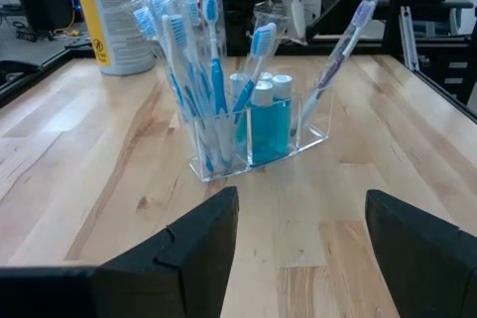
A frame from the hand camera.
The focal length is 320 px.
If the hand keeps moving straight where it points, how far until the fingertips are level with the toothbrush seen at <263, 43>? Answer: 18.5 cm
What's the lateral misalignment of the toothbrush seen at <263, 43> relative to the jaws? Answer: left: 1.9 cm
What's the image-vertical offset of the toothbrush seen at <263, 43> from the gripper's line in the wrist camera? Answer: up: 4.4 cm
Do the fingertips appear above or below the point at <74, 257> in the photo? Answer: above
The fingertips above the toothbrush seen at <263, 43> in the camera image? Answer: no
